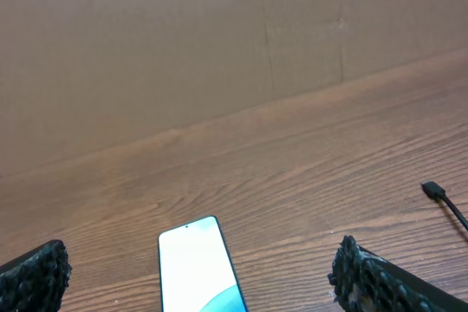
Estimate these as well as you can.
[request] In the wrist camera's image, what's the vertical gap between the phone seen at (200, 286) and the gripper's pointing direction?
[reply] down 6.1 in
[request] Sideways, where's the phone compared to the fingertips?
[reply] left 0.2 in
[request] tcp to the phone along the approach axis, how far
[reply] 4.5 in
